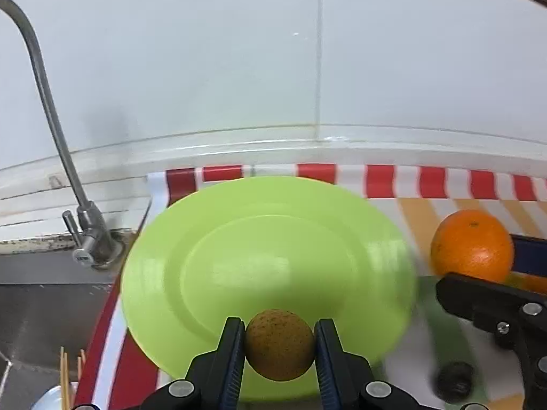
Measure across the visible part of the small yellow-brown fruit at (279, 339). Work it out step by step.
Actual span ≈ 2.6 cm
Endpoints: (278, 382), (281, 309)
Span in pixels = sqrt((281 - 278)^2 + (382 - 309)^2) = 73 px
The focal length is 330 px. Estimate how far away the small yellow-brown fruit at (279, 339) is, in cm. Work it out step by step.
Depth = focal length * actual span / span in pixels = 330 * 2.6 / 73 = 11.8 cm
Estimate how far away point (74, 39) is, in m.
0.225
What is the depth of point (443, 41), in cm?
25.1
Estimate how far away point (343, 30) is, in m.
0.249
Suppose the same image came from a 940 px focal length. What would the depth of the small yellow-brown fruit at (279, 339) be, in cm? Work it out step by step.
Depth = focal length * actual span / span in pixels = 940 * 2.6 / 73 = 33.5 cm
